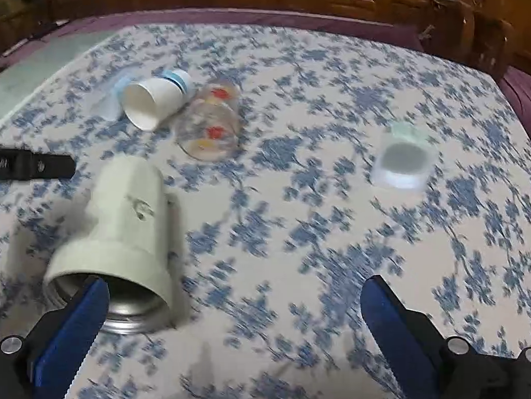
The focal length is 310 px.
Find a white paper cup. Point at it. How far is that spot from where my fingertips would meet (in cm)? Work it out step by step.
Where the fingertips would meet: at (236, 279), depth ≈ 12.9 cm
White paper cup: at (150, 101), depth ≈ 37.4 cm
Forward = object depth - fingertip depth = 37.4 - 12.9 = 24.5 cm
Right of the fingertips ≈ -10.7 cm
Down from the fingertips ≈ -15.2 cm
Distance = sqrt(forward^2 + right^2 + down^2) = sqrt(24.5^2 + (-10.7)^2 + (-15.2)^2) = 30.8 cm
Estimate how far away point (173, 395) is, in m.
0.187
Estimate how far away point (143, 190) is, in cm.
24.6
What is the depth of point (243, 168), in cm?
34.1
